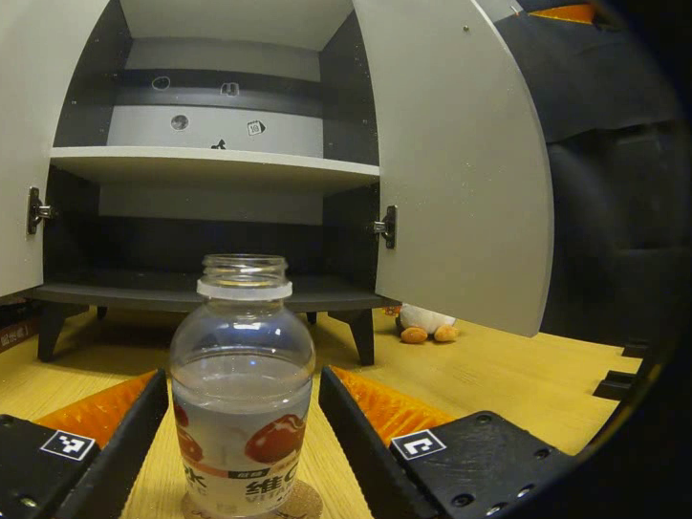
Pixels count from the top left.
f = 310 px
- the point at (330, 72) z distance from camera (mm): 567
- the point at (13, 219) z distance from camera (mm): 164
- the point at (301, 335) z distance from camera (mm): 128
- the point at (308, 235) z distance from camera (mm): 643
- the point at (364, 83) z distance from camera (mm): 441
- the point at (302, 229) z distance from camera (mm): 635
